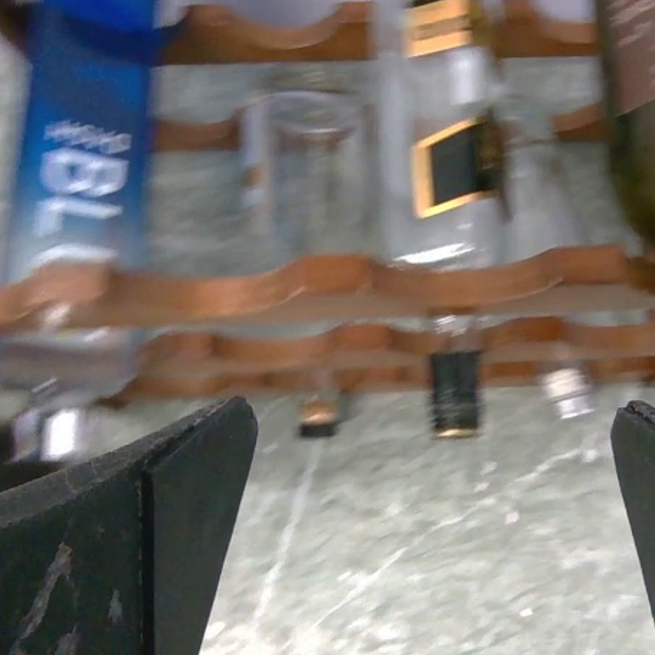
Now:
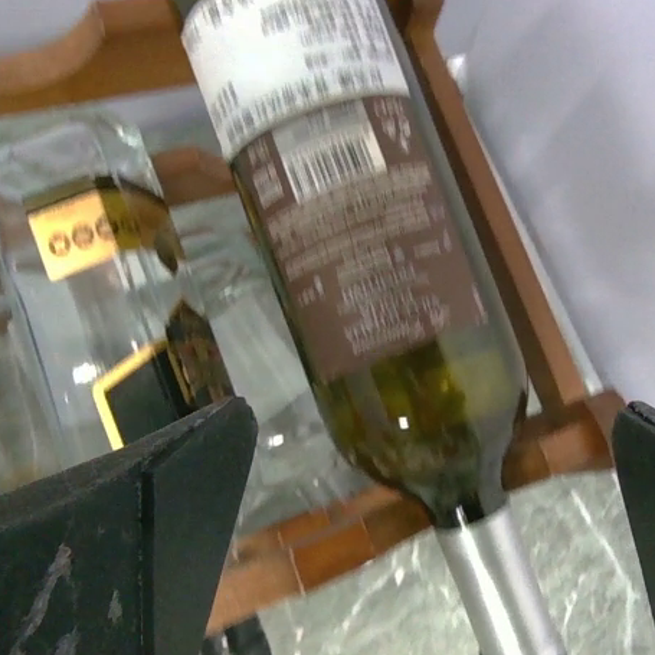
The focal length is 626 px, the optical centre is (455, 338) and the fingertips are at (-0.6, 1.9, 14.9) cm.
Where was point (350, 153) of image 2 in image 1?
out of view
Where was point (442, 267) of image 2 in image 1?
out of view
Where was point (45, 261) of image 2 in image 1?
[411, 41]
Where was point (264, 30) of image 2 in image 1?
out of view
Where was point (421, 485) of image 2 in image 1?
out of view
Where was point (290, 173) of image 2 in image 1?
out of view
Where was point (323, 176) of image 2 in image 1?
out of view
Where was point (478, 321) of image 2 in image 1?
out of view
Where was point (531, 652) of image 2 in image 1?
out of view
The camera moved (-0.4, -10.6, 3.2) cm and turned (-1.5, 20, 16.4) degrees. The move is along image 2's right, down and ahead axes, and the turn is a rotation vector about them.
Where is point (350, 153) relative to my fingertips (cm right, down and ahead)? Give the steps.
Match in image 1: out of view, so can't triangulate
Estimated depth ≈ 19.2 cm
Right of the camera = (x - centre x) · depth / focal length = (350 - 455) · 19.2 / 626 = -3.2 cm
Down from the camera = (y - centre y) · depth / focal length = (153 - 338) · 19.2 / 626 = -5.7 cm
From the fingertips = (right, down, depth) - fingertips = (-3.2, -5.7, 19.2) - (-0.6, 1.9, 14.9) = (-2.6, -7.6, 4.3) cm
Between the fingers? no
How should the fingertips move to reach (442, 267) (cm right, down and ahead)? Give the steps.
Match in image 1: out of view, so can't triangulate
Estimated depth ≈ 19.7 cm
Right of the camera = (x - centre x) · depth / focal length = (442 - 455) · 19.7 / 626 = -0.4 cm
Down from the camera = (y - centre y) · depth / focal length = (267 - 338) · 19.7 / 626 = -2.2 cm
From the fingertips = (right, down, depth) - fingertips = (-0.4, -2.2, 19.7) - (-0.6, 1.9, 14.9) = (0.2, -4.1, 4.8) cm
Between the fingers? no
